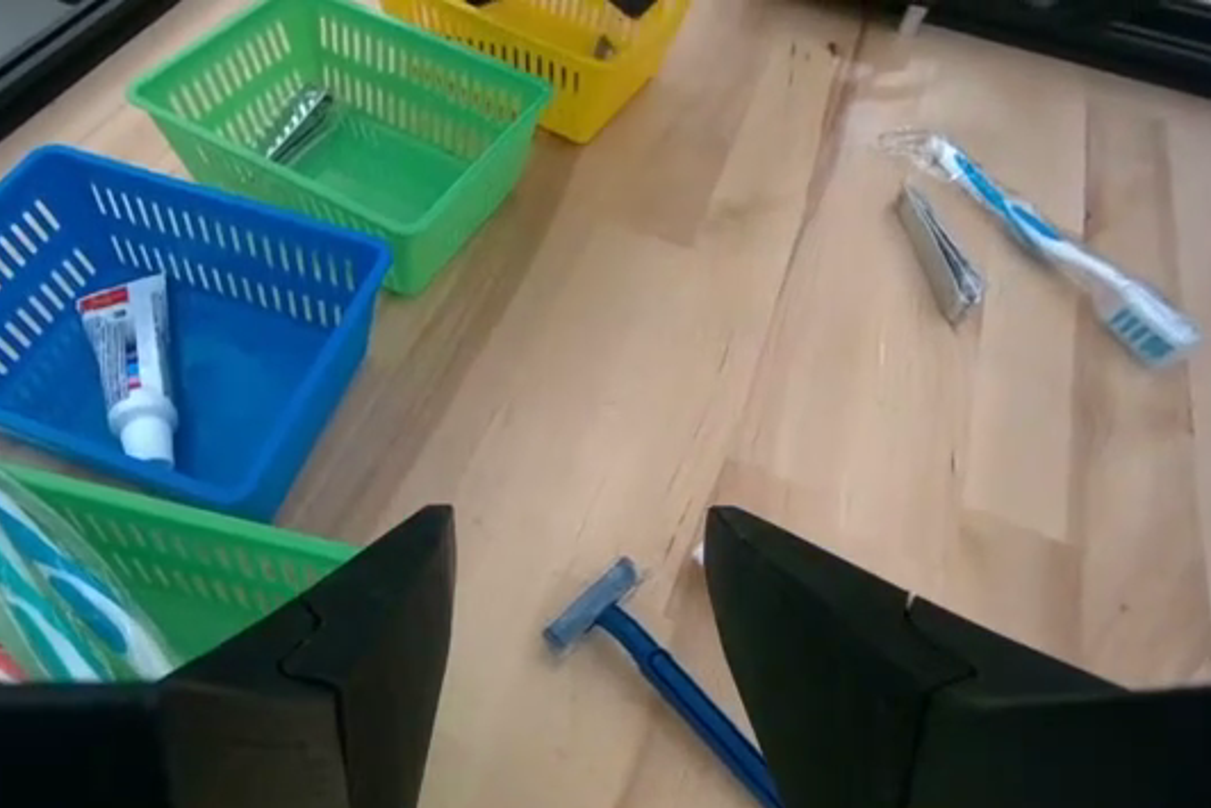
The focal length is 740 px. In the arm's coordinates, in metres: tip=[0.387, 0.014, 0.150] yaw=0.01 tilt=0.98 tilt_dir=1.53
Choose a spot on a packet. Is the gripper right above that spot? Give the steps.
Packet: pixel (297, 126)
Spot straight below the gripper: (513, 761)
Error right in the picture: about -0.114 m
Error up in the picture: about 0.286 m
Picture right, in the arm's axes = (cos(yaw), sin(yaw)) = (cos(0.01), sin(0.01)) = (1.000, 0.010)
Picture up, in the arm's axes = (-sin(yaw), cos(yaw)) = (-0.010, 1.000)
Move = error right * picture right + error up * picture up = -0.114 * (1.000, 0.010) + 0.286 * (-0.010, 1.000) = (-0.117, 0.285) m
Target = tip + move = (0.387, 0.014) + (-0.117, 0.285) = (0.270, 0.299) m
Length of the move = sqrt((-0.117)^2 + 0.285^2) = 0.308 m
Lined up (within 0.02 m)? 0.308 >= 0.02, so no
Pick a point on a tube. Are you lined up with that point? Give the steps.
Tube: pixel (126, 374)
Spot straight below the gripper: (513, 761)
Error right in the picture: about -0.150 m
Error up in the picture: about 0.127 m
Picture right, in the arm's axes = (cos(yaw), sin(yaw)) = (cos(0.01), sin(0.01)) = (1.000, 0.010)
Picture up, in the arm's axes = (-sin(yaw), cos(yaw)) = (-0.010, 1.000)
Move = error right * picture right + error up * picture up = -0.150 * (1.000, 0.010) + 0.127 * (-0.010, 1.000) = (-0.151, 0.126) m
Target = tip + move = (0.387, 0.014) + (-0.151, 0.126) = (0.236, 0.140) m
Length of the move = sqrt((-0.151)^2 + 0.126^2) = 0.197 m
Lined up (within 0.02 m)? 0.197 >= 0.02, so no
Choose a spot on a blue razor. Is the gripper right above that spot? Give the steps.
Blue razor: pixel (652, 668)
Spot straight below the gripper: (513, 761)
Error right in the picture: about 0.042 m
Error up in the picture: about 0.024 m
Picture right, in the arm's axes = (cos(yaw), sin(yaw)) = (cos(0.01), sin(0.01)) = (1.000, 0.010)
Picture up, in the arm's axes = (-sin(yaw), cos(yaw)) = (-0.010, 1.000)
Move = error right * picture right + error up * picture up = 0.042 * (1.000, 0.010) + 0.024 * (-0.010, 1.000) = (0.042, 0.024) m
Target = tip + move = (0.387, 0.014) + (0.042, 0.024) = (0.429, 0.038) m
Length of the move = sqrt(0.042^2 + 0.024^2) = 0.048 m
Lined up (within 0.02 m)? 0.048 >= 0.02, so no
